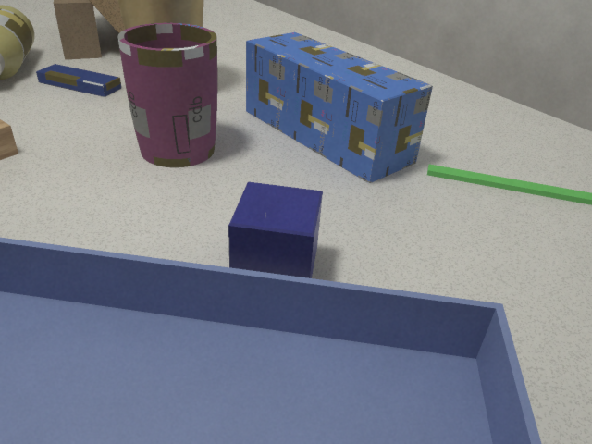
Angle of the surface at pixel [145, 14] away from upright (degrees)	6
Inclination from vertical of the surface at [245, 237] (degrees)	0
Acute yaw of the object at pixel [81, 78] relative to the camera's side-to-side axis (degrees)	21
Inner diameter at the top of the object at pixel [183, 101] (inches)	2.2
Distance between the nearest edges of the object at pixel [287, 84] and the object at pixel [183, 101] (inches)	2.1
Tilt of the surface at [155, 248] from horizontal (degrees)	0
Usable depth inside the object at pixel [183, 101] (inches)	3.2
